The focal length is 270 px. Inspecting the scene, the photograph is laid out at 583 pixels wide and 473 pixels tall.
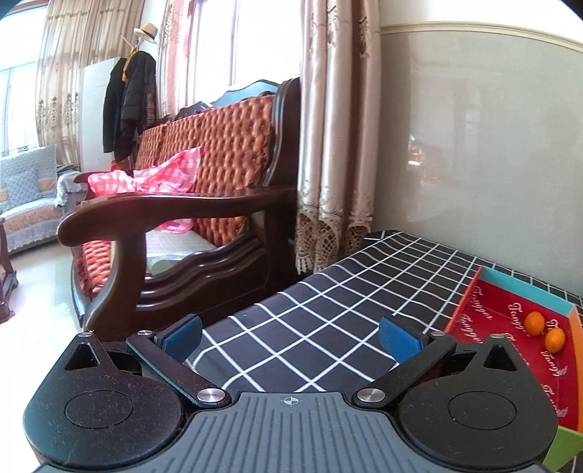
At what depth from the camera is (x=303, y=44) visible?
54.2cm

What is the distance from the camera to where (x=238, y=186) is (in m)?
0.743

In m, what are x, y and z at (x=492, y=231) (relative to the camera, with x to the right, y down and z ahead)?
(0.433, -0.041, 0.465)

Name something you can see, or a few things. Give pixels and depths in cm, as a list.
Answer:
- wooden sofa [204,204]: 51.9 cm

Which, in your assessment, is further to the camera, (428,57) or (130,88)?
(130,88)

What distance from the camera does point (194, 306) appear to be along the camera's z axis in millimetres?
594

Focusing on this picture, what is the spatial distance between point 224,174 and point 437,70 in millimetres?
675

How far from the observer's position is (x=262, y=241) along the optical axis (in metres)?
0.719

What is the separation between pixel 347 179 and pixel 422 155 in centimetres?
19.1

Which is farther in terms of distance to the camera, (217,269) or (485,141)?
(217,269)

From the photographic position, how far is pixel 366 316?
0.300m

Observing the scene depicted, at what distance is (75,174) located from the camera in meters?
1.636

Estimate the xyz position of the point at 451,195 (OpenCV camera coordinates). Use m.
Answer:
(0.358, -0.124, 0.521)

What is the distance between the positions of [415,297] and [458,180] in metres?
0.336

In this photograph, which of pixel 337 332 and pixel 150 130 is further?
pixel 150 130

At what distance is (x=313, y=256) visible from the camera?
0.648 metres

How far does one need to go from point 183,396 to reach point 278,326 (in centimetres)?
22.6

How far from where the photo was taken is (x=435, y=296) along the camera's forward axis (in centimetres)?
33.9
